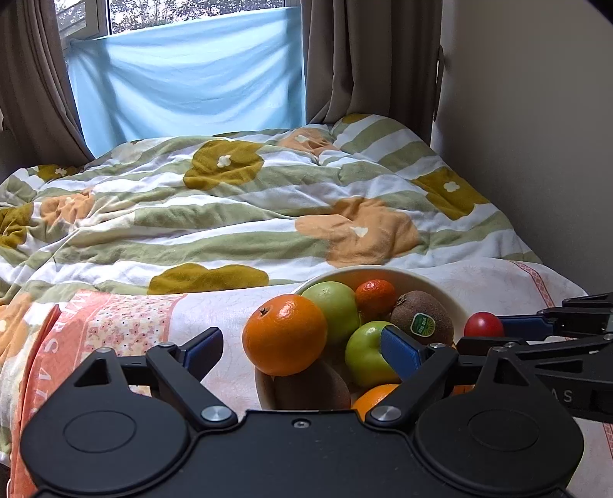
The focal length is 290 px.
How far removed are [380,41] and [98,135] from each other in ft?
4.620

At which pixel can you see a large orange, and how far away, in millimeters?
(284, 333), 172 millimeters

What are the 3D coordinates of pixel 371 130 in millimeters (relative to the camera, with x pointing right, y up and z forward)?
(237, 435, 976)

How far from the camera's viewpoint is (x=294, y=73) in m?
1.186

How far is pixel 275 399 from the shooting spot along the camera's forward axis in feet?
0.592

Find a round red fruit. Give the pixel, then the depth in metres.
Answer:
(483, 325), 0.163 metres

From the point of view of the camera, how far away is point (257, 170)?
2.518ft

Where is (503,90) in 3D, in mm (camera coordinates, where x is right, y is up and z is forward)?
(705, 580, 733)

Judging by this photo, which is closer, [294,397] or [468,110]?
[294,397]

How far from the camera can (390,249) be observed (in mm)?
616

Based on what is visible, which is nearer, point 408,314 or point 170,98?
point 408,314

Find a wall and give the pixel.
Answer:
(537,152)

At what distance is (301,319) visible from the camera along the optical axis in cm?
17.8

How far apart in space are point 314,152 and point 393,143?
28.1cm

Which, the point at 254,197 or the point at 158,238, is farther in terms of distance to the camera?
the point at 254,197

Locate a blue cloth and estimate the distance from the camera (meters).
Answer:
(190, 83), 1.112 meters

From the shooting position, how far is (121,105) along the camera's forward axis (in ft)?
3.528

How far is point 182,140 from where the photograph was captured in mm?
918

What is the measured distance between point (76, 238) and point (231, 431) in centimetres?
85.0

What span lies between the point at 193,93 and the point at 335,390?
1.396 meters

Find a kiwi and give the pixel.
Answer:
(314,387)

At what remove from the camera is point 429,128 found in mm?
1211

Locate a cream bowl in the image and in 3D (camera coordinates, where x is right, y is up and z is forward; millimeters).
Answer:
(383, 270), at (75, -20, 273)
